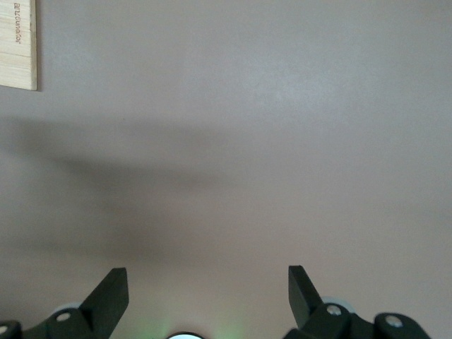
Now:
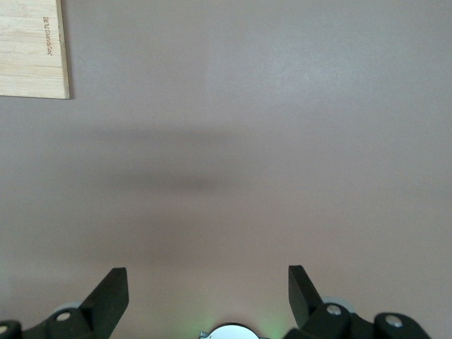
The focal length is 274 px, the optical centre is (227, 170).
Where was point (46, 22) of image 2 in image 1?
[17, 8]
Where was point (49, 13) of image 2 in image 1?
[22, 1]
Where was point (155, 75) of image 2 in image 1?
[128, 76]
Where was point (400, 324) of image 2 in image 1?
on the gripper
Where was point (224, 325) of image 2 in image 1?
[178, 334]
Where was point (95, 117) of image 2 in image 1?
[63, 112]
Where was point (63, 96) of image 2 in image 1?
[30, 87]
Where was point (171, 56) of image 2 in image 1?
[146, 59]
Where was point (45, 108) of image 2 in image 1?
[9, 97]
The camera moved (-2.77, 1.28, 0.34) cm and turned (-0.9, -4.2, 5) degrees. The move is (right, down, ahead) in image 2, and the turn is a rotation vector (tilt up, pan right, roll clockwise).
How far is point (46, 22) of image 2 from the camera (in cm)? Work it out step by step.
Match in image 1: (17, 8)
Lens distortion: small
Corrected for the turn = (17, 8) rotated by (0.9, 4.2, -5) degrees = (33, 28)
Parallax in x = 33 - 46 = -13 px
Pixels from centre = 33 - 227 = -194 px
Depth = (focal length · move right - pixels from centre · move ahead) / parallax = (274 · (-2.77) - (-194) · 0.34) / (-13) = (-758.98 - (-65.96)) / (-13) = -693.02 / (-13) = 53.3 cm
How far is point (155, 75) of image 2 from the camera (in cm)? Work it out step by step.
Match in image 1: (128, 76)
Lens distortion: small
Corrected for the turn = (128, 76) rotated by (0.9, 4.2, -5) degrees = (142, 81)
Parallax in x = 142 - 155 = -13 px
Pixels from centre = 142 - 227 = -85 px
Depth = (focal length · move right - pixels from centre · move ahead) / parallax = (274 · (-2.77) - (-85) · 0.34) / (-13) = (-758.98 - (-28.9)) / (-13) = -730.08 / (-13) = 56.2 cm
